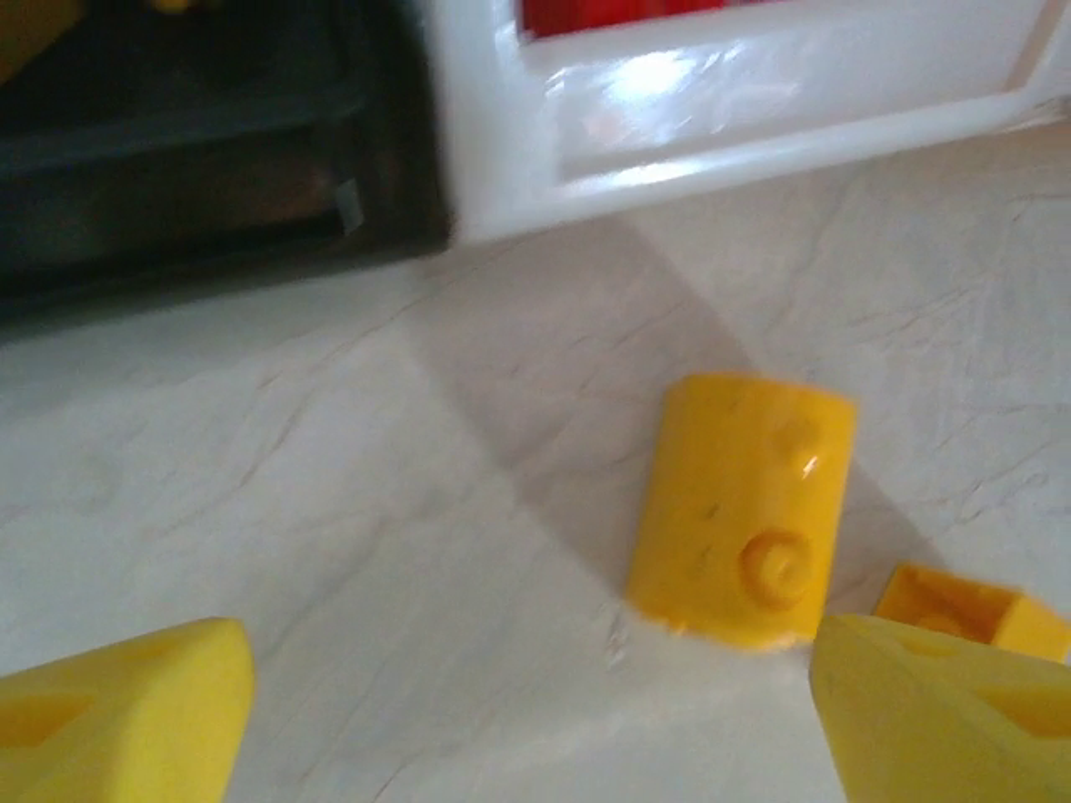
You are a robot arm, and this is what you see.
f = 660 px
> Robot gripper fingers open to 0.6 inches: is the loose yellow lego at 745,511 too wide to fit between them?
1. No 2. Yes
2
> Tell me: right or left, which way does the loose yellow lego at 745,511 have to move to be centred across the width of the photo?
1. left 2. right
1
